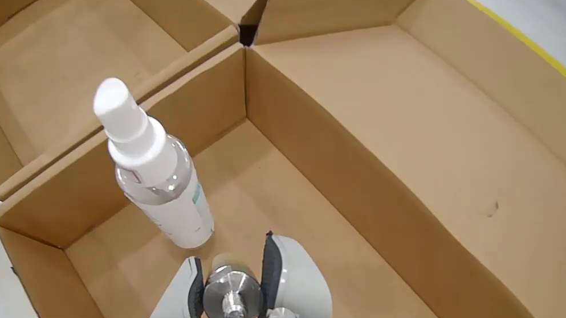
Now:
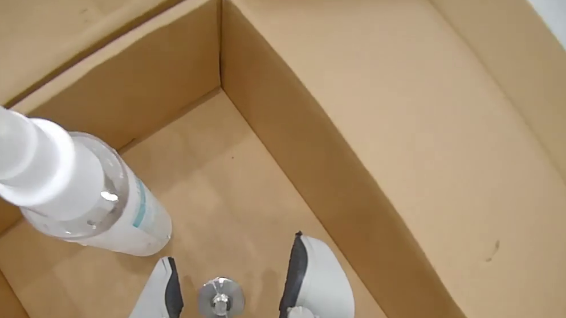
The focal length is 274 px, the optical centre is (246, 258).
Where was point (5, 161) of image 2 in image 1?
[132, 127]
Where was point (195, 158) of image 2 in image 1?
[230, 170]
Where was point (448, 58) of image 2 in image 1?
[430, 73]
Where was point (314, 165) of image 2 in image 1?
[327, 160]
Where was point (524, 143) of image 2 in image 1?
[512, 132]
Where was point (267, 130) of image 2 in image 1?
[286, 142]
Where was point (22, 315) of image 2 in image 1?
[91, 303]
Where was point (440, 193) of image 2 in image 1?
[434, 165]
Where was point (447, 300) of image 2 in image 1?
[455, 247]
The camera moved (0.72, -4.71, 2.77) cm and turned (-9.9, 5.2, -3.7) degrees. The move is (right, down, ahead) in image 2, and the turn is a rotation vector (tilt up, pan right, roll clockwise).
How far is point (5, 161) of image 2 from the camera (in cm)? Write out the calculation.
Same point in image 1: (132, 127)
Lens distortion: too large to triangulate
Depth by eye: about 6.2 cm
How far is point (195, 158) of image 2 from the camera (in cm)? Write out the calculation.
Same point in image 1: (230, 170)
Lens distortion: small
With the camera's turn undone = (230, 170) rotated by (9.9, -5.2, 3.7) degrees = (210, 111)
Shift in y = 111 - 158 = -47 px
Pixels from centre = 111 - 258 = -147 px
Depth = (focal length * move down - pixels from centre * move ahead) / shift = (274 * (-4.71) - (-147) * 2.77) / (-47) = (-1290.54 - (-407.19)) / (-47) = -883.35 / (-47) = 18.8 cm
